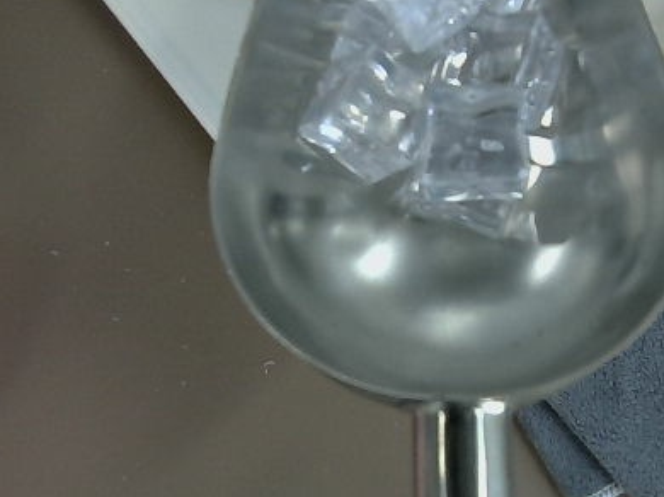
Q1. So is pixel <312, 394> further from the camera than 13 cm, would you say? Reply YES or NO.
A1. YES

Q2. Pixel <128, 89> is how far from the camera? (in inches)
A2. 12.7

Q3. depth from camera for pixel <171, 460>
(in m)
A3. 0.308

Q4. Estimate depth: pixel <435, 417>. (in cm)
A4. 12.1

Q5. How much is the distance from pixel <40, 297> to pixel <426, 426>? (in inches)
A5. 9.3

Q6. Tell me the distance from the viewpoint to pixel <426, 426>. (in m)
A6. 0.122

